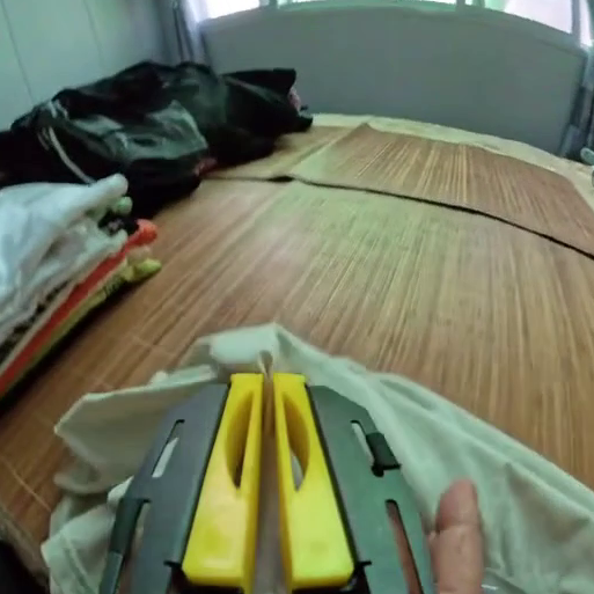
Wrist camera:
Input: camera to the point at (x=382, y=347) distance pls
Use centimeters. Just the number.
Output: 31.9
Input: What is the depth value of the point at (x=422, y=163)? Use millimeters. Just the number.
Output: 784
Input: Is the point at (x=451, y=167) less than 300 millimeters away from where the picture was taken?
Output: no
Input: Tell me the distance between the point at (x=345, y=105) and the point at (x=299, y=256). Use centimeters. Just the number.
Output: 179.1
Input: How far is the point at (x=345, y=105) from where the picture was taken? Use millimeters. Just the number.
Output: 1837
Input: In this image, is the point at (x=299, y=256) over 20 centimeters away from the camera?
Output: yes
